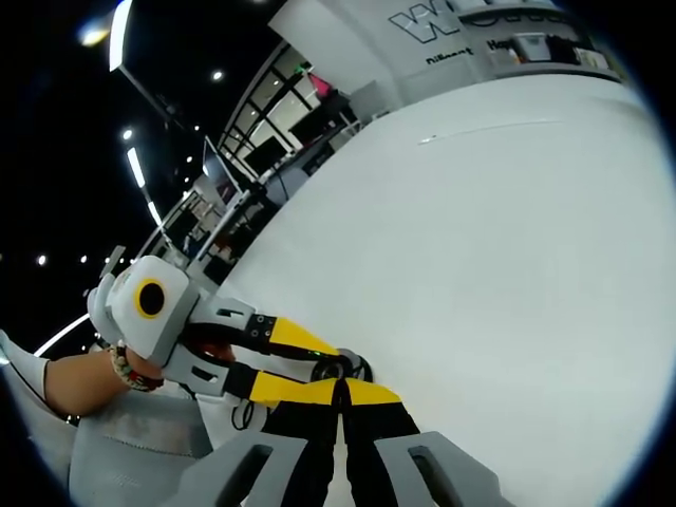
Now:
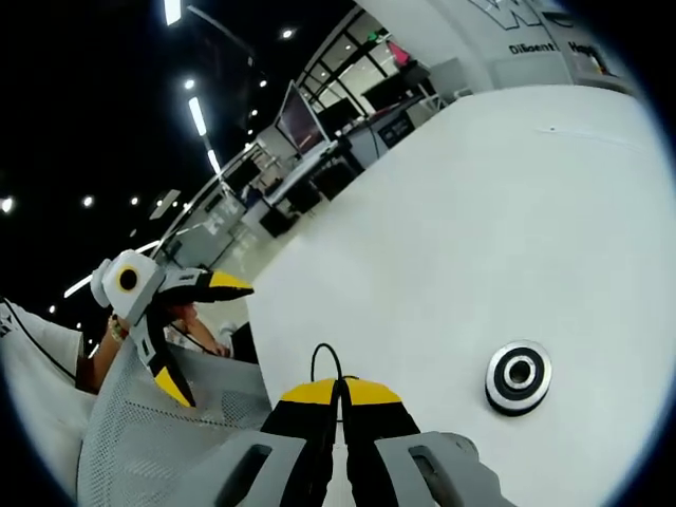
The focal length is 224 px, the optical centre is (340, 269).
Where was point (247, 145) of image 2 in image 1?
[185, 193]
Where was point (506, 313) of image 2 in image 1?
[344, 325]
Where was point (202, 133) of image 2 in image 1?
[141, 185]
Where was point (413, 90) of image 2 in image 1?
[335, 120]
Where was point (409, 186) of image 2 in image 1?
[301, 225]
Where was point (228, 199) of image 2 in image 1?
[172, 251]
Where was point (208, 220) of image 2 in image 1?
hidden
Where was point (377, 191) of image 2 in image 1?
[279, 234]
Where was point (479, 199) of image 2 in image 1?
[345, 227]
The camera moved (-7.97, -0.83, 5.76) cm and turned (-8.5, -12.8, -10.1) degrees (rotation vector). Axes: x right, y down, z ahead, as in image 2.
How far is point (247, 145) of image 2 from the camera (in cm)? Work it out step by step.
Same point in image 1: (185, 193)
Lens distortion: too large to triangulate
Depth ≈ 451.5 cm
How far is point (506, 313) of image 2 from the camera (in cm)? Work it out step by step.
Same point in image 1: (344, 325)
Lens distortion: too large to triangulate
Depth ≈ 12.5 cm
